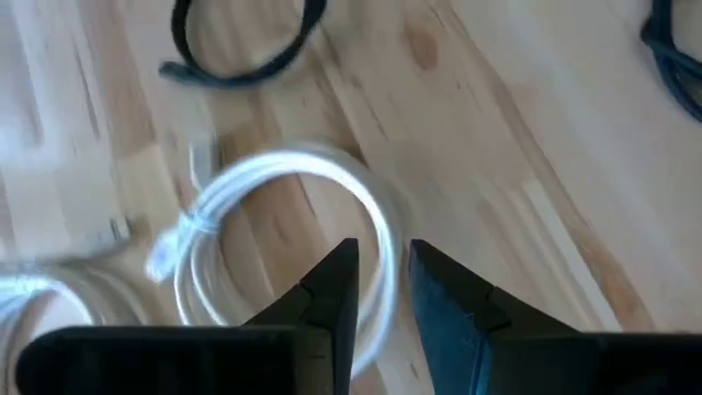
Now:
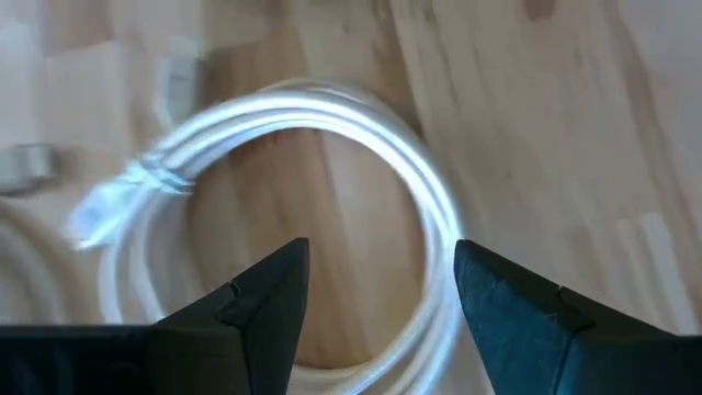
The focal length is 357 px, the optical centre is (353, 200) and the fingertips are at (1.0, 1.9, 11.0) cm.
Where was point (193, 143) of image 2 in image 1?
[217, 197]
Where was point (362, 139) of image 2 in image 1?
[327, 175]
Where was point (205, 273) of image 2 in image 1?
[239, 284]
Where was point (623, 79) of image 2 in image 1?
[492, 94]
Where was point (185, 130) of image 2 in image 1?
[210, 188]
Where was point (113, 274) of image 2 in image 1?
[181, 295]
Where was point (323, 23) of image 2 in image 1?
[288, 102]
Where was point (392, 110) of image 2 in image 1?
[343, 150]
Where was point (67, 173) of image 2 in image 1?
[140, 232]
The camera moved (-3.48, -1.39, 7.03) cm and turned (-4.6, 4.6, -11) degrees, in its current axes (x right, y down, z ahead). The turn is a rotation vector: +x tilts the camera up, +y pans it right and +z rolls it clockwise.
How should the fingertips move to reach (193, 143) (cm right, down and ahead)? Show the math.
Match in image 1: (217, 197)
Lens distortion: small
Corrected for the turn = (217, 197) rotated by (4.6, -4.6, 11) degrees = (188, 138)
Disparity in x = 188 - 193 = -5 px, too small to triangulate
Depth ≈ 13.9 cm
Right of the camera = (x - centre x) · depth / focal length = (193 - 353) · 13.9 / 357 = -6.2 cm
Down from the camera = (y - centre y) · depth / focal length = (143 - 200) · 13.9 / 357 = -2.2 cm
From the fingertips = (right, down, depth) - fingertips = (-6.2, -2.2, 13.9) - (1.0, 1.9, 11.0) = (-7.2, -4.1, 2.9) cm
Between the fingers? no
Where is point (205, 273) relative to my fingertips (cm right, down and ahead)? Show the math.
Match in image 1: (239, 284)
Lens distortion: small
Corrected for the turn = (239, 284) rotated by (4.6, -4.6, 11) degrees = (197, 230)
Disparity in y = 230 - 273 = -43 px
Pixels from centre = 230 - 200 = 30 px
Depth = (focal length · move down - pixels from centre · move ahead) / disparity = (357 · (-1.39) - 30 · 7.03) / (-43) = (-496.23 - 210.9) / (-43) = -707.13 / (-43) = 16.4 cm
Right of the camera = (x - centre x) · depth / focal length = (205 - 353) · 16.4 / 357 = -6.8 cm
Down from the camera = (y - centre y) · depth / focal length = (273 - 200) · 16.4 / 357 = 3.4 cm
From the fingertips = (right, down, depth) - fingertips = (-6.8, 3.4, 16.4) - (1.0, 1.9, 11.0) = (-7.8, 1.5, 5.4) cm
Between the fingers? no
